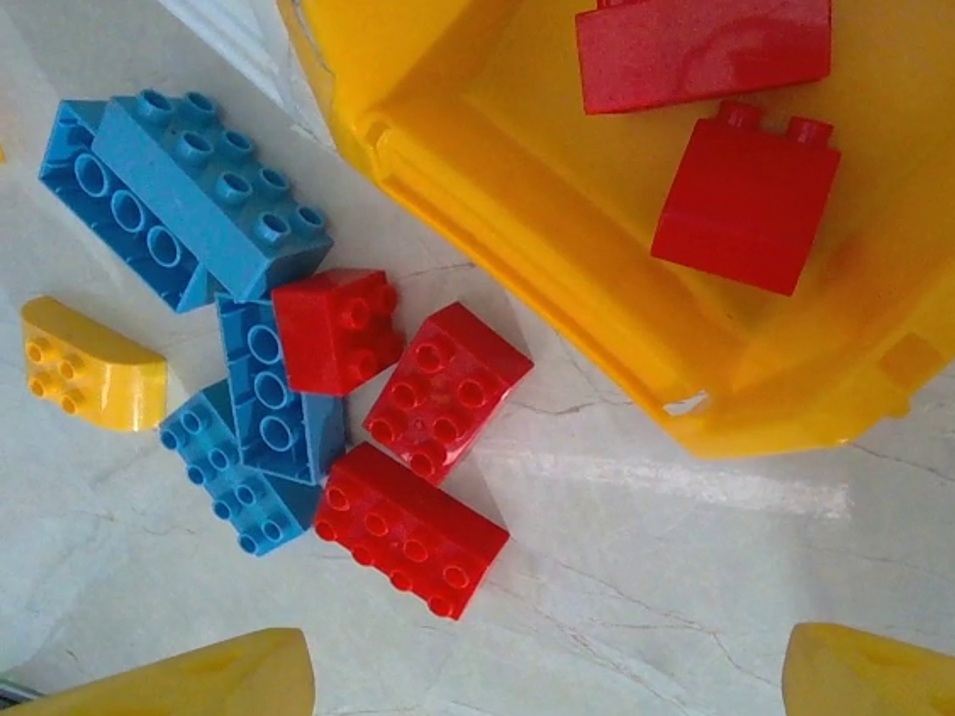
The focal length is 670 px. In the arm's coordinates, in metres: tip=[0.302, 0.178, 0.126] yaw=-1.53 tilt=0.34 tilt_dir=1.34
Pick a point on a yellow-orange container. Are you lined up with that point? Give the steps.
Yellow-orange container: at (450, 100)
Spot straight below the gripper: (671, 393)
Error right in the image: about -0.055 m
Error up in the image: about 0.078 m
Image right, in the arm's axes = (cos(yaw), sin(yaw)) = (cos(-1.53), sin(-1.53)) = (0.041, -0.999)
Image up, in the arm's axes = (-sin(yaw), cos(yaw)) = (0.999, 0.041)
Move = error right * image right + error up * image up = -0.055 * (0.041, -0.999) + 0.078 * (0.999, 0.041) = (0.076, 0.058) m
Goal = tip + move = (0.302, 0.178) + (0.076, 0.058) = (0.378, 0.236) m
Distance to move = sqrt(0.076^2 + 0.058^2) = 0.096 m
Lined up (within 0.02 m)? 0.096 >= 0.02, so no
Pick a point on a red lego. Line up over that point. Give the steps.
Red lego: at (650, 51)
Spot straight below the gripper: (671, 393)
Error right in the image: about -0.003 m
Error up in the image: about 0.084 m
Image right, in the arm's axes = (cos(yaw), sin(yaw)) = (cos(-1.53), sin(-1.53)) = (0.041, -0.999)
Image up, in the arm's axes = (-sin(yaw), cos(yaw)) = (0.999, 0.041)
Move = error right * image right + error up * image up = -0.003 * (0.041, -0.999) + 0.084 * (0.999, 0.041) = (0.084, 0.006) m
Goal = tip + move = (0.302, 0.178) + (0.084, 0.006) = (0.386, 0.184) m
Distance to move = sqrt(0.084^2 + 0.006^2) = 0.084 m
Lined up already (within 0.02 m)? 0.084 >= 0.02, so no
